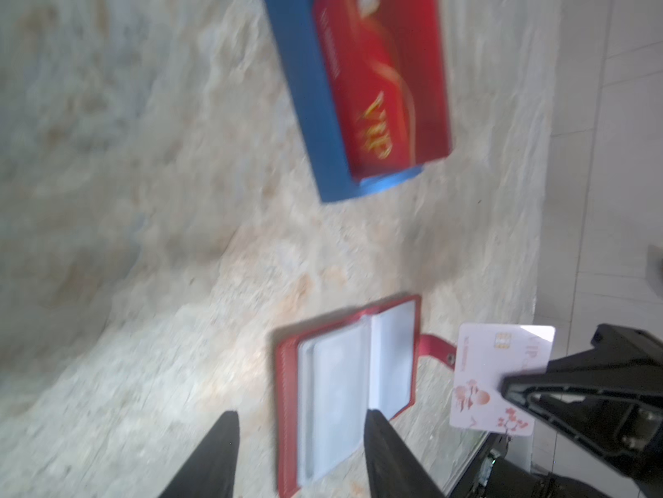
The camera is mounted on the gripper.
<question>If a hand at the photo's centre retreats from the pale card @ column 499, row 351, does it go left or right?</question>
<answer>left</answer>
<question>Viewed in portrait after an anticlockwise quarter-turn, does the pale card @ column 499, row 351 lie toward the bottom or top?</question>
<answer>top</answer>
